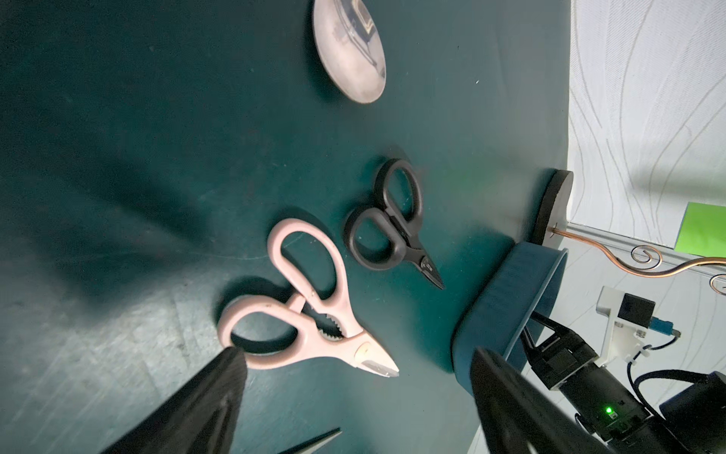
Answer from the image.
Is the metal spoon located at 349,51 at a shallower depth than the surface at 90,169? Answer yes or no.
no
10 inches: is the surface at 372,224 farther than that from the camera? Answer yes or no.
no
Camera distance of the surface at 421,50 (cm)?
The depth is 16.2 centimetres.
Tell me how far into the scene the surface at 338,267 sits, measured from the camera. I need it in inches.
About 6.3 inches.
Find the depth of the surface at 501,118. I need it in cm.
Approximately 26.3 centimetres.
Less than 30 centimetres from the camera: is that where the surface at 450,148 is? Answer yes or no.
yes
